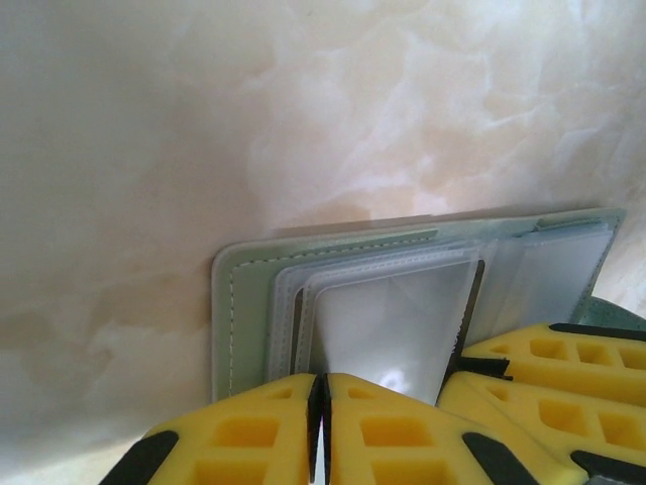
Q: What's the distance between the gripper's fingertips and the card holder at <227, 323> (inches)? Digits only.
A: 1.1
